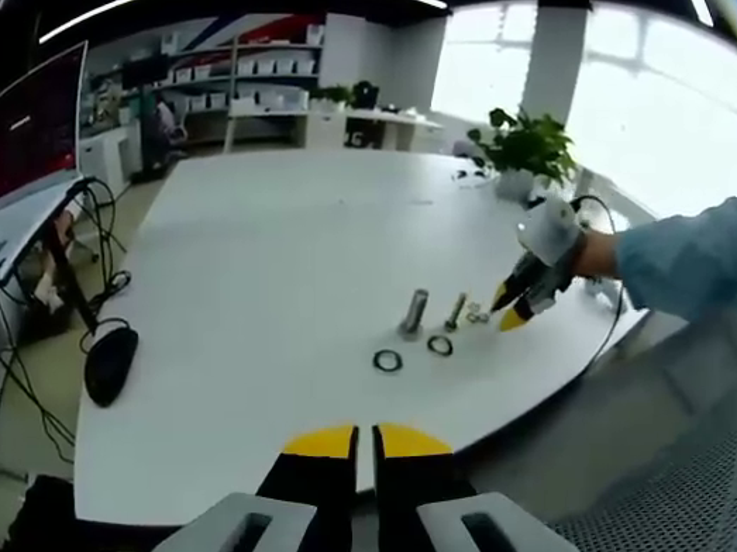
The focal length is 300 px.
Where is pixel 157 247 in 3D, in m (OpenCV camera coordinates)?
(-0.409, -0.062, 0.474)

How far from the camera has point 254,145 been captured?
4178 mm

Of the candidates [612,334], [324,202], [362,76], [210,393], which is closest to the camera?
[210,393]

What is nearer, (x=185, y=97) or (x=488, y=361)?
(x=488, y=361)

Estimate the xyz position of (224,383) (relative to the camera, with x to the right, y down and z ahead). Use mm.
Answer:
(-157, 116, 285)

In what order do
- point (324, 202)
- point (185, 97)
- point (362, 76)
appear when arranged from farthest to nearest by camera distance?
1. point (362, 76)
2. point (185, 97)
3. point (324, 202)

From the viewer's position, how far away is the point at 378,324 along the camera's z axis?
0.392m

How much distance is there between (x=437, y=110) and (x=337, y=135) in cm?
196.2

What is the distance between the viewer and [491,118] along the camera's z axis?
35.71 inches

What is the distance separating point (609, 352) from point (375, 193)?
0.678 meters

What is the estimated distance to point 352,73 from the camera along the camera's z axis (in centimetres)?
443.2

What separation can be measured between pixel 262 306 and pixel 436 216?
19.49 inches

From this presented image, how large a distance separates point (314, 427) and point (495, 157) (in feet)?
3.356

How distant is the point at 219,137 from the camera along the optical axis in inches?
170.47

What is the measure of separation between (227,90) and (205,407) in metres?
5.410

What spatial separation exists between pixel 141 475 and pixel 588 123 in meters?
3.066

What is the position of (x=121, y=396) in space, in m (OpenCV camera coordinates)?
(-0.282, 0.134, 0.234)

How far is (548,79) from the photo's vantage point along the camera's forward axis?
1.996 meters

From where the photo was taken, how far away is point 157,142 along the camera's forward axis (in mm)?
2976

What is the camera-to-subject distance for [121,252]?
5.676 ft

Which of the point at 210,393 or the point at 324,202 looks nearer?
the point at 210,393

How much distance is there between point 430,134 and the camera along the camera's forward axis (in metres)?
2.722

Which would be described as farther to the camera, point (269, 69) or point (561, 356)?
point (269, 69)
